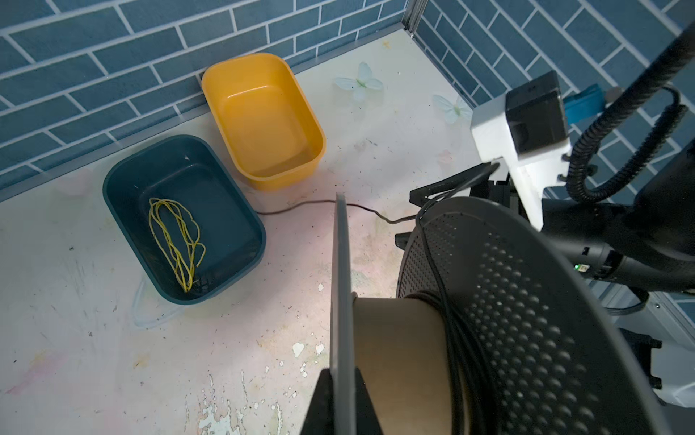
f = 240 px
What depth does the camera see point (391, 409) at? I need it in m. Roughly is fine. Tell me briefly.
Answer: In this image, the depth of point (391, 409) is roughly 0.10 metres.
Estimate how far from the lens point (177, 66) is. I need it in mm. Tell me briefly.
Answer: In this image, the depth of point (177, 66) is roughly 431 millimetres.
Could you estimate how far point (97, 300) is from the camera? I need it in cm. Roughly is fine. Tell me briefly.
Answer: In camera coordinates, point (97, 300) has a depth of 38 centimetres.
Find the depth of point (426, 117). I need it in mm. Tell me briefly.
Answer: The z-distance from the camera to point (426, 117) is 574 millimetres.
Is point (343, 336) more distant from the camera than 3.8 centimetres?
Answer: Yes
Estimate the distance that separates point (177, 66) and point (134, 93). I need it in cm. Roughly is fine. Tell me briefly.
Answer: Measured in 3D, the distance from point (177, 66) to point (134, 93) is 9 centimetres.
